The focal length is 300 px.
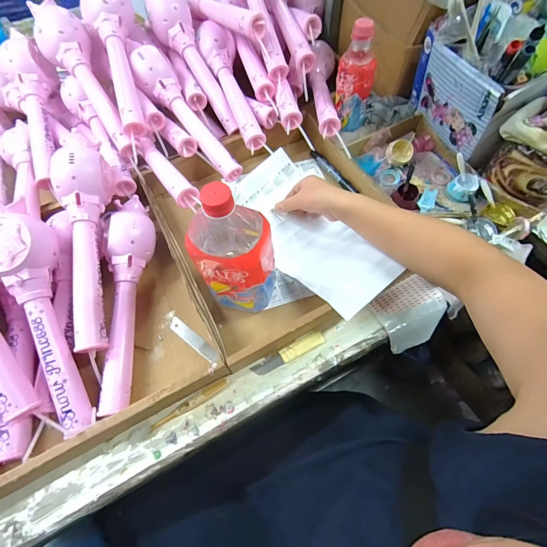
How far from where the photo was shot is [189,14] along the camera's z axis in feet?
1.802

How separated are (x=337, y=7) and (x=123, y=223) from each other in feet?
2.056

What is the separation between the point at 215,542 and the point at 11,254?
1.480 ft

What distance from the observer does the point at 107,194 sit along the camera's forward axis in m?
0.451

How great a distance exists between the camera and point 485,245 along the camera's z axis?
0.340 meters

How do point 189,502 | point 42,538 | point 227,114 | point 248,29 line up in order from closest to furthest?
point 42,538, point 189,502, point 248,29, point 227,114

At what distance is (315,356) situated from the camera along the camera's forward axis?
43.4 centimetres

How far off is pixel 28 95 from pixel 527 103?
80.9 centimetres

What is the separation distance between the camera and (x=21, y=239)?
1.200 feet

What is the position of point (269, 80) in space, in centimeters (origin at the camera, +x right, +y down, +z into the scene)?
(-0.7, -35.1, 55.1)

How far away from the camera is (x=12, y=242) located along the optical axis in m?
0.361

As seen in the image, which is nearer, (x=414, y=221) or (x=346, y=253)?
(x=414, y=221)

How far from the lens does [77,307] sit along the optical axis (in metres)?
0.386

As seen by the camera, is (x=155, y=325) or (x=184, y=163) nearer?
(x=155, y=325)

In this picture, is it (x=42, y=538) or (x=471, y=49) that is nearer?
(x=42, y=538)

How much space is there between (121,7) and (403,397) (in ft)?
4.065

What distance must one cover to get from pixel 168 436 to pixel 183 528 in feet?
0.462

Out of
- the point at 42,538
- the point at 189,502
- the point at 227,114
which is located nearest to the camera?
the point at 42,538

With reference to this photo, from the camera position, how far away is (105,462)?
1.234ft

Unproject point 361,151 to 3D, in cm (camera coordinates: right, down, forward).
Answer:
(17.0, -23.6, 58.7)

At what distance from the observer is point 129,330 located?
16.31 inches

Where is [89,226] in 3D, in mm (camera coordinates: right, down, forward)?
(-253, -65, 418)

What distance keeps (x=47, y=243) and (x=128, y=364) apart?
0.186m
